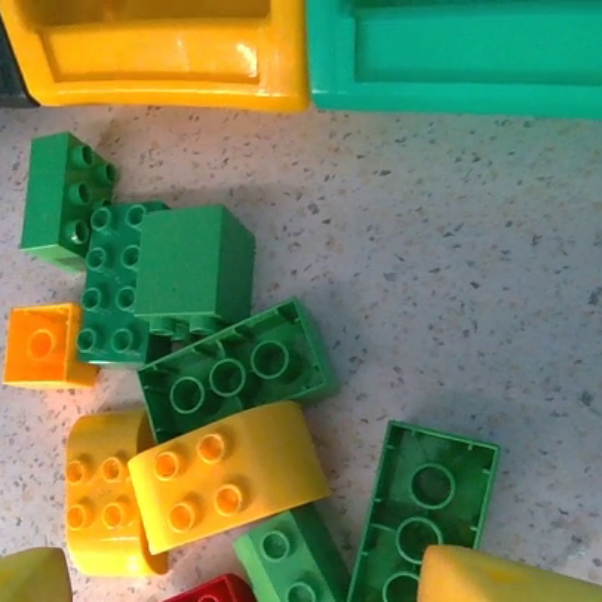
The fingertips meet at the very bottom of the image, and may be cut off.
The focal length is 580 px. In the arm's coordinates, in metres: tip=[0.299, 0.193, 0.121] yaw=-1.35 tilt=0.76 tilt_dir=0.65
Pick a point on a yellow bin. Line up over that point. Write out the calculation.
Yellow bin: pixel (189, 52)
Going straight down, the gripper lands at: (351, 535)
Offset right in the image ~ -0.042 m
Offset up in the image ~ 0.161 m
Image right, in the arm's axes = (cos(yaw), sin(yaw)) = (cos(-1.35), sin(-1.35)) = (0.219, -0.976)
Image up, in the arm's axes = (-sin(yaw), cos(yaw)) = (0.976, 0.219)
Move = offset right * image right + offset up * image up = -0.042 * (0.219, -0.976) + 0.161 * (0.976, 0.219) = (0.148, 0.076) m
Target = tip + move = (0.299, 0.193) + (0.148, 0.076) = (0.447, 0.269) m
Distance to move = sqrt(0.148**2 + 0.076**2) = 0.166 m
Already lined up (within 0.02 m)? 0.166 >= 0.02, so no
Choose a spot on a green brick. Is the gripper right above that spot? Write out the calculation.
Green brick: pixel (289, 556)
Going straight down, the gripper lands at: (351, 535)
Offset right in the image ~ -0.018 m
Offset up in the image ~ -0.006 m
Image right, in the arm's axes = (cos(yaw), sin(yaw)) = (cos(-1.35), sin(-1.35)) = (0.219, -0.976)
Image up, in the arm's axes = (-sin(yaw), cos(yaw)) = (0.976, 0.219)
Move = offset right * image right + offset up * image up = -0.018 * (0.219, -0.976) + (-0.006) * (0.976, 0.219) = (-0.010, 0.016) m
Target = tip + move = (0.299, 0.193) + (-0.010, 0.016) = (0.289, 0.209) m
Distance to move = sqrt((-0.010)**2 + 0.016**2) = 0.019 m
Lined up (within 0.02 m)? 0.019 < 0.02, so yes
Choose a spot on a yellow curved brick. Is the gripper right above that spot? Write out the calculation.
Yellow curved brick: pixel (243, 467)
Going straight down, the gripper lands at: (351, 535)
Offset right in the image ~ -0.027 m
Offset up in the image ~ 0.019 m
Image right, in the arm's axes = (cos(yaw), sin(yaw)) = (cos(-1.35), sin(-1.35)) = (0.219, -0.976)
Image up, in the arm's axes = (-sin(yaw), cos(yaw)) = (0.976, 0.219)
Move = offset right * image right + offset up * image up = -0.027 * (0.219, -0.976) + 0.019 * (0.976, 0.219) = (0.013, 0.031) m
Target = tip + move = (0.299, 0.193) + (0.013, 0.031) = (0.312, 0.224) m
Distance to move = sqrt(0.013**2 + 0.031**2) = 0.034 m
Lined up (within 0.02 m)? 0.034 >= 0.02, so no
